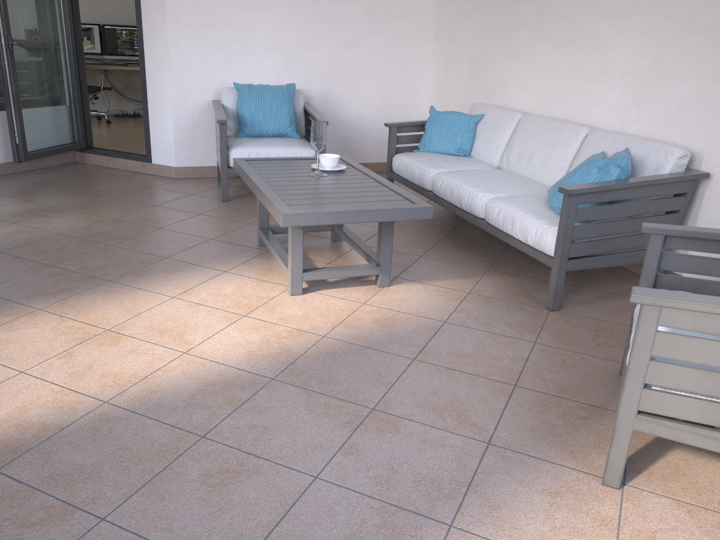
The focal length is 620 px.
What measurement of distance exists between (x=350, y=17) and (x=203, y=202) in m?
2.07

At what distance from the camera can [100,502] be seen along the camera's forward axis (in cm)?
165

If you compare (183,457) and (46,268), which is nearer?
(183,457)

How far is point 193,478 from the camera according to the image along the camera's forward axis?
1.75 meters

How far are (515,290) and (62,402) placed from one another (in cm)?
214

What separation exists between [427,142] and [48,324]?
9.48 ft

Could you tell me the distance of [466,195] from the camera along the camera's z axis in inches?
143

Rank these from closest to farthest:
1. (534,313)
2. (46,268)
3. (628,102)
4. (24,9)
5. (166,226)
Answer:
(534,313), (46,268), (628,102), (166,226), (24,9)

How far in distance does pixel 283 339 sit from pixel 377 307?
544 mm

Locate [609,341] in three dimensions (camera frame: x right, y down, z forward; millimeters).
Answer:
(1082, 309, 2699)

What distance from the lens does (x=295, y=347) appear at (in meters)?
2.51

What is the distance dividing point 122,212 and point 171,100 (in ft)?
4.13

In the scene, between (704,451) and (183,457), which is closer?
(183,457)

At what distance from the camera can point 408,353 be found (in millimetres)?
2511

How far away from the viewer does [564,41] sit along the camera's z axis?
394cm

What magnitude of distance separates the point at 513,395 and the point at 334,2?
13.2 feet

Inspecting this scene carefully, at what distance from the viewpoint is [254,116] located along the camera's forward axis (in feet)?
15.7

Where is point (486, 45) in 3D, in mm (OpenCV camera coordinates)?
(973, -1723, 4783)

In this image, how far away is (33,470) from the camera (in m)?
1.75

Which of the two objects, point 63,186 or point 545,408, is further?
point 63,186

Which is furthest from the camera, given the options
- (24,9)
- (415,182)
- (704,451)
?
(24,9)

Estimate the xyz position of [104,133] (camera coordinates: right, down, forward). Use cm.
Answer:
(-319, -170, 779)

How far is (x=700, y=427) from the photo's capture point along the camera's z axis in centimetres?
165
